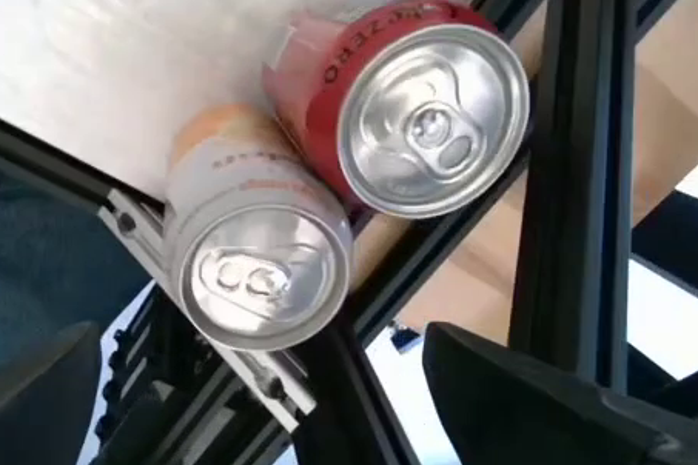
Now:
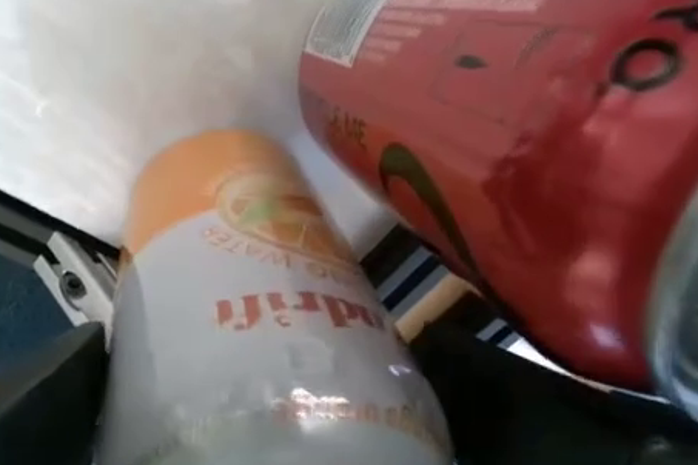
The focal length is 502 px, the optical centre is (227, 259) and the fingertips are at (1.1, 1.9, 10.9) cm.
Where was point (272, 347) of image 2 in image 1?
[239, 175]
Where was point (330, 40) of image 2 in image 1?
[270, 58]
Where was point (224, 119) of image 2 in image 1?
[222, 102]
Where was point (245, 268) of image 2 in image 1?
[229, 149]
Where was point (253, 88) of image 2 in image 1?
[242, 81]
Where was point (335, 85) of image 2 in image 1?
[271, 80]
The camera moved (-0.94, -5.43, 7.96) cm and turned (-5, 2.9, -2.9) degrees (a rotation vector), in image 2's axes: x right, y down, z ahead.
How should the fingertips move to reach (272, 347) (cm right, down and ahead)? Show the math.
Same point in image 1: (239, 175)
Lens distortion: small
With the camera's turn undone = (239, 175) rotated by (5, -2.9, 2.9) degrees = (219, 129)
Disparity in y = 129 - 347 = -218 px
Pixels from centre = 129 - 259 = -130 px
Depth = (focal length * move down - pixels from centre * move ahead) / disparity = (502 * (-5.43) - (-130) * 7.96) / (-218) = (-2725.86 - (-1034.8)) / (-218) = -1691.06 / (-218) = 7.8 cm
Right of the camera = (x - centre x) * depth / focal length = (272 - 227) * 7.8 / 502 = 0.7 cm
Down from the camera = (y - centre y) * depth / focal length = (347 - 259) * 7.8 / 502 = 1.4 cm
From the fingertips = (right, down, depth) - fingertips = (0.7, 1.4, 7.8) - (1.1, 1.9, 10.9) = (-0.4, -0.5, -3.1) cm
Between the fingers? maybe
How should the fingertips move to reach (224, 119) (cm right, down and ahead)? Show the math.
Same point in image 1: (222, 102)
Lens distortion: small
With the camera's turn undone = (222, 102) rotated by (5, -2.9, 2.9) degrees = (205, 51)
Disparity in y = 51 - 119 = -68 px
Pixels from centre = 51 - 259 = -208 px
Depth = (focal length * move down - pixels from centre * move ahead) / disparity = (502 * (-5.43) - (-208) * 7.96) / (-68) = (-2725.86 - (-1655.68)) / (-68) = -1070.18 / (-68) = 15.7 cm
Right of the camera = (x - centre x) * depth / focal length = (224 - 227) * 15.7 / 502 = -0.1 cm
Down from the camera = (y - centre y) * depth / focal length = (119 - 259) * 15.7 / 502 = -4.4 cm
From the fingertips = (right, down, depth) - fingertips = (-0.1, -4.4, 15.7) - (1.1, 1.9, 10.9) = (-1.2, -6.3, 4.8) cm
Between the fingers? no
